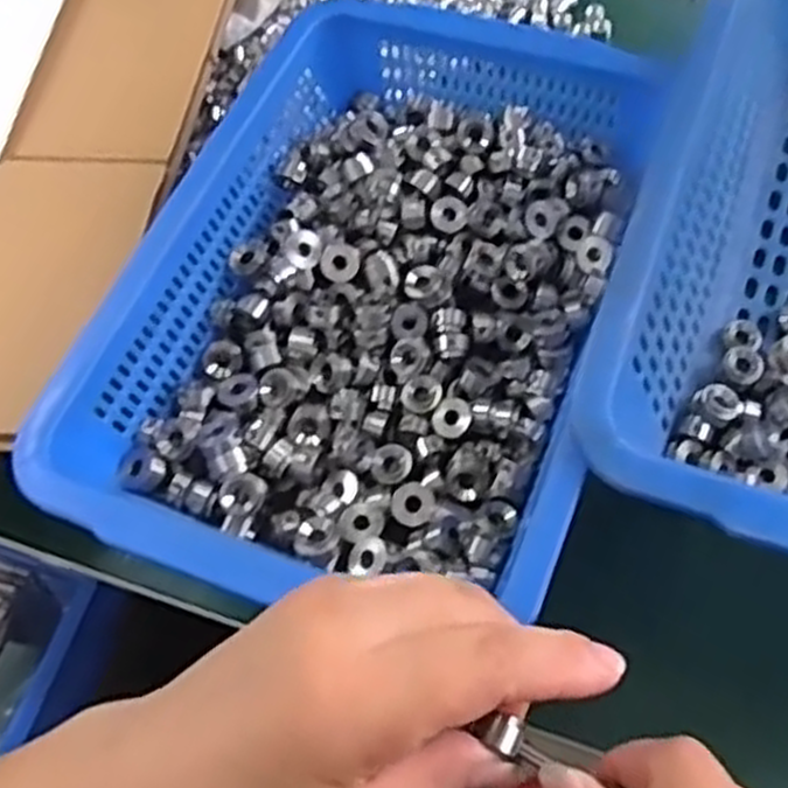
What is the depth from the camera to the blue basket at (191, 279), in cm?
46.4
